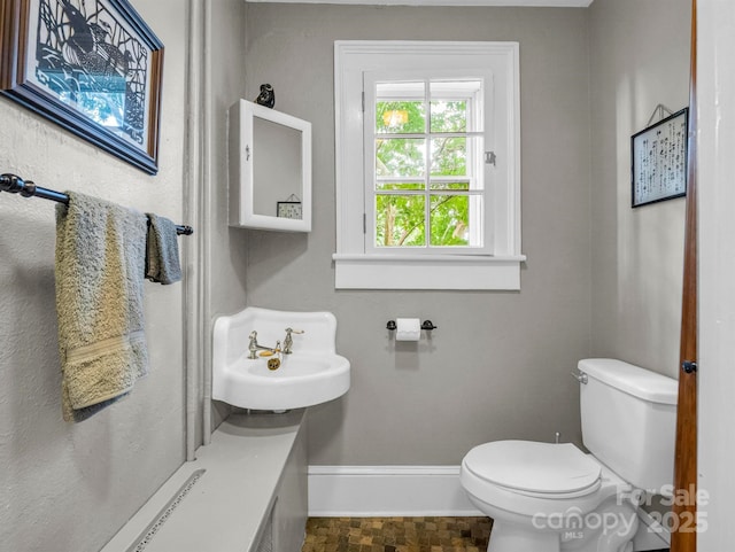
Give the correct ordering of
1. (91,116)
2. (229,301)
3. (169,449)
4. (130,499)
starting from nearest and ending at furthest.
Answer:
(91,116) → (130,499) → (169,449) → (229,301)

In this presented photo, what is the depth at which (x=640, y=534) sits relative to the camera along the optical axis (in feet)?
5.25

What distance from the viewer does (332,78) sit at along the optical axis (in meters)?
1.91

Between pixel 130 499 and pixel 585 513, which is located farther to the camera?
pixel 585 513

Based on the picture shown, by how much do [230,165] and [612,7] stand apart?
5.81 ft

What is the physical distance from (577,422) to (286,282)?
154 centimetres

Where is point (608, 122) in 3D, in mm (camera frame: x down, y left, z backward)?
(-680, -1063, -1776)

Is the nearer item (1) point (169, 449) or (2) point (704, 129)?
(2) point (704, 129)

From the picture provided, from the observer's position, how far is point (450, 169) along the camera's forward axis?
195cm

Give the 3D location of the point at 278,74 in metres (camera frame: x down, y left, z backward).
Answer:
(-0.96, 0.42, -1.91)

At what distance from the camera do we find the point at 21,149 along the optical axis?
27.7 inches

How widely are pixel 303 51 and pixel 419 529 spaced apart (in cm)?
226

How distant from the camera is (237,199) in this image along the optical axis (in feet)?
5.28

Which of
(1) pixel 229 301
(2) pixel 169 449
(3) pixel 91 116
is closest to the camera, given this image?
(3) pixel 91 116

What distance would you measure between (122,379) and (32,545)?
32 cm

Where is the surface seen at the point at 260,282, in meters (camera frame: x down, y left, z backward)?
(0.03, 0.51, -1.91)

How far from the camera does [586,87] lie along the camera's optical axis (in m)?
1.92

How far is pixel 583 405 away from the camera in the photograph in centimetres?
165

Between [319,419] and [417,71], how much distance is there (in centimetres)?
173

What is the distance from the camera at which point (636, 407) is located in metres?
1.34

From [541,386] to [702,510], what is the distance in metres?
1.00

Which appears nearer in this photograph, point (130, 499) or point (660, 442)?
point (130, 499)

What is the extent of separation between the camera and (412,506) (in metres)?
1.88
